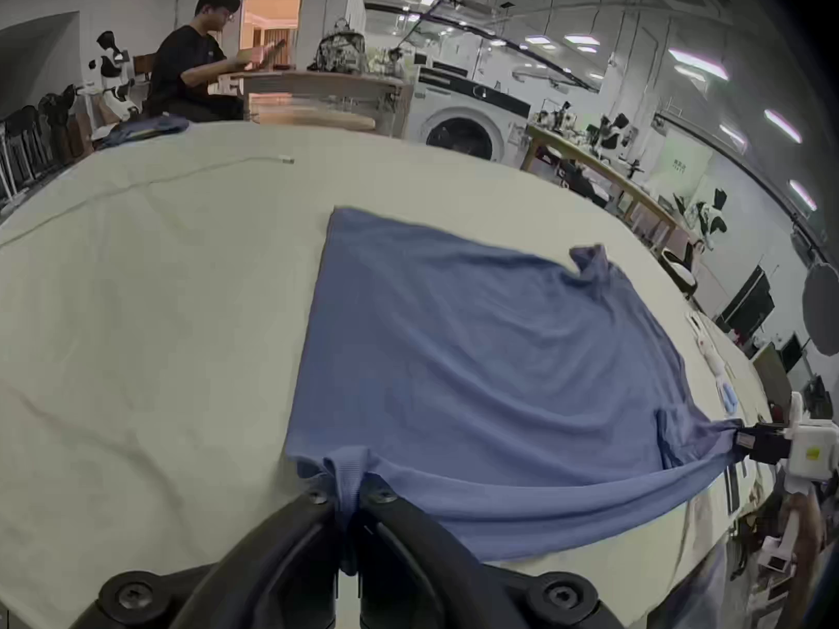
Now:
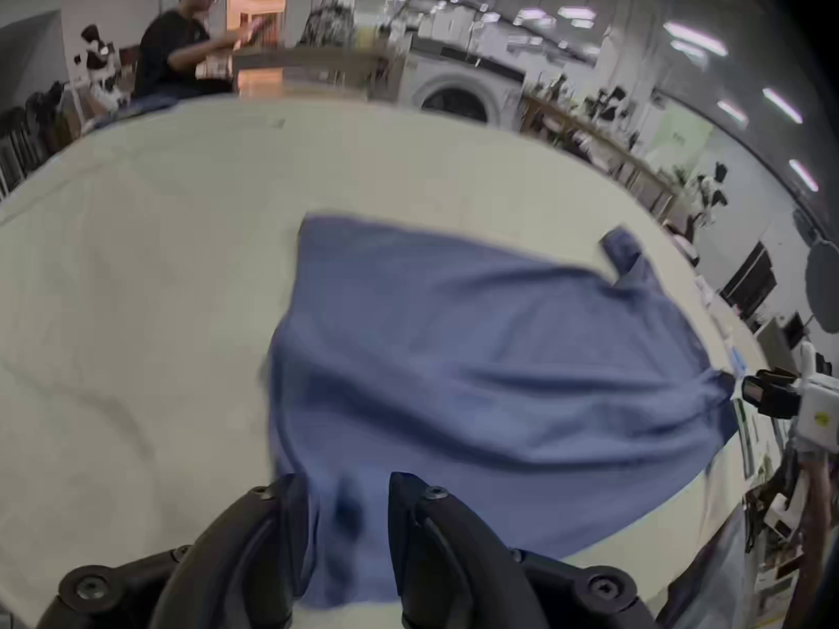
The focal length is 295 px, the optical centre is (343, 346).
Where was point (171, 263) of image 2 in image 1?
[185, 309]
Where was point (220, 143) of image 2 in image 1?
[232, 174]
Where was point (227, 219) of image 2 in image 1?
[240, 265]
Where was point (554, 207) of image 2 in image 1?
[553, 253]
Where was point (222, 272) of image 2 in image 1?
[235, 323]
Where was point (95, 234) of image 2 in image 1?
[107, 265]
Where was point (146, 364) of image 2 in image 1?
[164, 413]
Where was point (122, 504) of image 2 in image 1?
[143, 543]
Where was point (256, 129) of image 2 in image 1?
[268, 160]
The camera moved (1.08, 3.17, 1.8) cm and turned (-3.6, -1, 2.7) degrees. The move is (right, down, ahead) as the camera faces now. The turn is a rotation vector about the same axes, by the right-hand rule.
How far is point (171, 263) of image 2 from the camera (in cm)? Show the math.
In image 1: (185, 309)
Lens distortion: too large to triangulate
Depth ≈ 23.4 cm
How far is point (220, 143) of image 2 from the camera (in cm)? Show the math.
In image 1: (232, 174)
Lens distortion: too large to triangulate
Depth ≈ 40.0 cm
